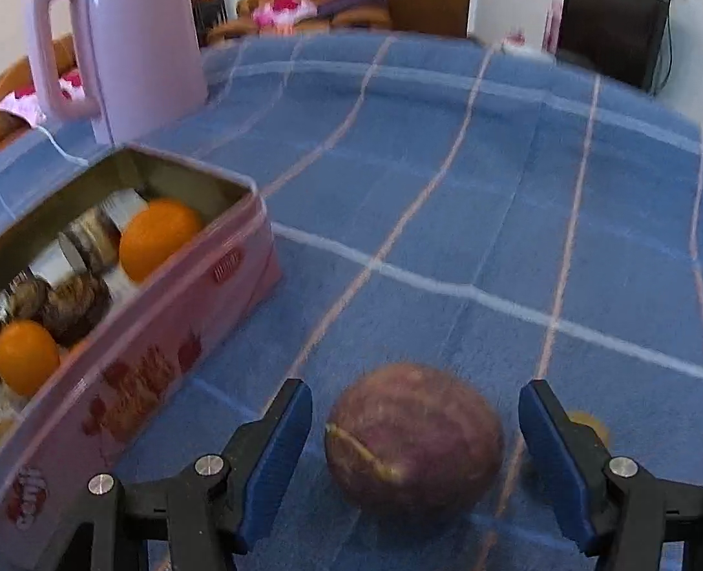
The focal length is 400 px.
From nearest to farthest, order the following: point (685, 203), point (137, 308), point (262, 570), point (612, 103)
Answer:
point (262, 570), point (137, 308), point (685, 203), point (612, 103)

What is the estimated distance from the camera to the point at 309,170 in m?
0.25

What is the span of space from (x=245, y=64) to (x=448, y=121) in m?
0.24

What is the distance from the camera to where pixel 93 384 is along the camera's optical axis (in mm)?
110

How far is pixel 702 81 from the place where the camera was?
0.79 metres

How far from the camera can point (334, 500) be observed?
11.5cm

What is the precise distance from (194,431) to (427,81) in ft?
0.90

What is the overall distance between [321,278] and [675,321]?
0.585 ft

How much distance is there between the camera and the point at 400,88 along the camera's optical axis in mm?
279

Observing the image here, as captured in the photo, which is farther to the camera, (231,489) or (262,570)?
(262,570)

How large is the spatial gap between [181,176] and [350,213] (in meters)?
0.10

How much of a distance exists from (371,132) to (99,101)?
273 mm

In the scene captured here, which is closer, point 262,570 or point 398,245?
point 262,570

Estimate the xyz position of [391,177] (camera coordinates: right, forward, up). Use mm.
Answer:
(24, 242, 67)

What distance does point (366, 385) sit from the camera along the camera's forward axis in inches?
4.00

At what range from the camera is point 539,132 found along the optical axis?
234 mm

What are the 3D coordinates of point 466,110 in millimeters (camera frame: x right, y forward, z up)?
(79, 256, 126)

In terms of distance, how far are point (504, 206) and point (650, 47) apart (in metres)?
1.37

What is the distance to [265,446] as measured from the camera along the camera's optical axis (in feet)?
0.28

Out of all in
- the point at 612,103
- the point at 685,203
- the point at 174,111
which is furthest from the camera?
the point at 174,111

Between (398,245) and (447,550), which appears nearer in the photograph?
(447,550)

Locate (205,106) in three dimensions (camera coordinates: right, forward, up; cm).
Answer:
(-16.1, 37.2, 18.6)

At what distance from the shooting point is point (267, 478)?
0.258ft
